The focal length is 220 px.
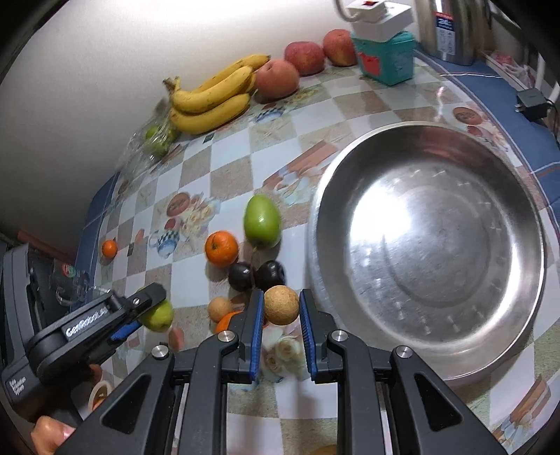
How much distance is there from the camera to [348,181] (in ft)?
0.608

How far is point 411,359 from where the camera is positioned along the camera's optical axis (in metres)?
0.061

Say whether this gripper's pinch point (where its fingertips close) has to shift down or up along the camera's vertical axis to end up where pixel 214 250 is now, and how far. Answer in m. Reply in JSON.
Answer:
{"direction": "up", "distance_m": 0.027}

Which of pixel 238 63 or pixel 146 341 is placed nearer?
pixel 146 341

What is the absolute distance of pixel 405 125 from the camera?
0.538 feet

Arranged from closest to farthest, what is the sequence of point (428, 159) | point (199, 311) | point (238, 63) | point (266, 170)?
point (428, 159)
point (199, 311)
point (266, 170)
point (238, 63)

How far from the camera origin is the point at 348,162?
0.592 feet

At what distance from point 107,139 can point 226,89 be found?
0.438 metres

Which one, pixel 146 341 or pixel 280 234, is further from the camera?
pixel 146 341

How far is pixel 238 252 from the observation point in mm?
214

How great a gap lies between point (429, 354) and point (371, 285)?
0.080m

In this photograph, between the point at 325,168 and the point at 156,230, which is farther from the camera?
the point at 156,230

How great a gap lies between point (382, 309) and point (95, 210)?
2.627ft

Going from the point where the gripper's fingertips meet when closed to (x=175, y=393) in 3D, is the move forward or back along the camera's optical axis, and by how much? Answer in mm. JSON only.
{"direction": "back", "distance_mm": 70}

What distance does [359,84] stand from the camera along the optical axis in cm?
24.9

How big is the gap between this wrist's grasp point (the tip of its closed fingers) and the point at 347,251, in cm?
8.0

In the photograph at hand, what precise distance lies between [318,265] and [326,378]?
0.097m

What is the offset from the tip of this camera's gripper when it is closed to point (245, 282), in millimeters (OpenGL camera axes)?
(-31, -1, -61)

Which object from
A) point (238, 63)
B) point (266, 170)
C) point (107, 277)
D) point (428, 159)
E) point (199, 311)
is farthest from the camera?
point (107, 277)

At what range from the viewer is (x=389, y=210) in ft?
0.587

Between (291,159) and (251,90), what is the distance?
0.690 ft

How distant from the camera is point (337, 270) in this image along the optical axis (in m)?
0.166

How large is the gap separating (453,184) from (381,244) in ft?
0.346

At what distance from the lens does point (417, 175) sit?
176mm

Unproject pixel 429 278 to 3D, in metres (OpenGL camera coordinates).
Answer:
(0.126, -0.032, -0.145)

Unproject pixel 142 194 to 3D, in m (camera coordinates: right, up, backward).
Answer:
(-0.271, 0.093, -0.360)

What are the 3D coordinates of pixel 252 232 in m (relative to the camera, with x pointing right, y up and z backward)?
(-0.024, 0.007, -0.190)
